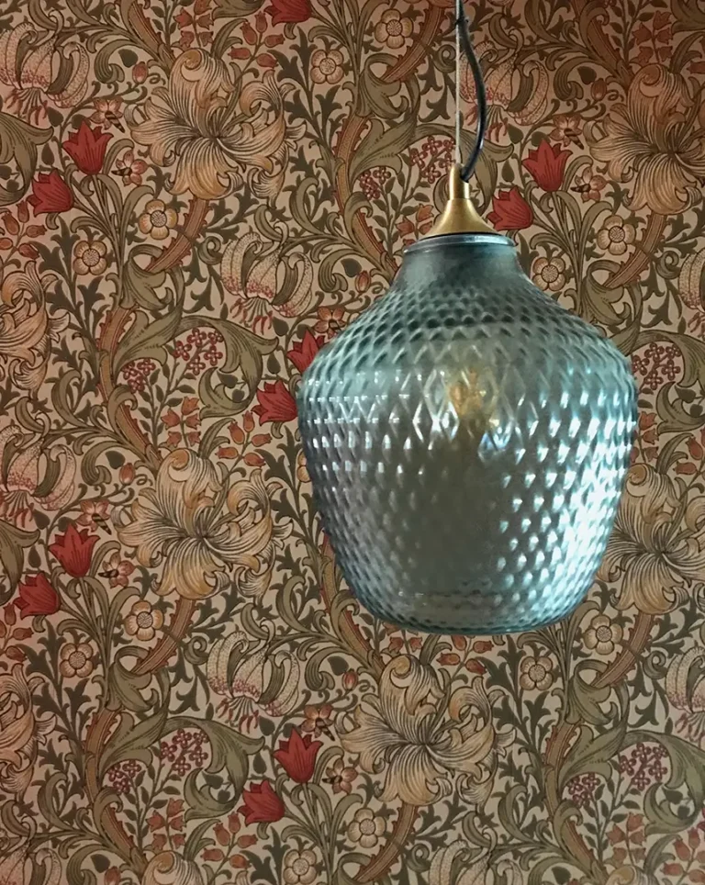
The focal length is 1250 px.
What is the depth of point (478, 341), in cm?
88.0
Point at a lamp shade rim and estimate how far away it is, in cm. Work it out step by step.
Pixel: (460, 241)
Edge pixels: (407, 246), (512, 240)
Apparent span = √((512 − 407)² + (246 − 240)²) = 105 px
True span ≈ 8.1 cm
Distance = focal length × true span / apparent span = 1250 × 8.1 / 105 = 96.4 cm
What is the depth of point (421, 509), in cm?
87.9
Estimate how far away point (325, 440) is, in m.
0.937
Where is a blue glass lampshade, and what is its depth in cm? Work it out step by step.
Pixel: (466, 442)
Edge pixels: (461, 233), (475, 632)
Apparent span = √((475 − 461)² + (632 − 233)²) = 399 px
True span ≈ 28.7 cm
Distance = focal length × true span / apparent span = 1250 × 28.7 / 399 = 89.9 cm
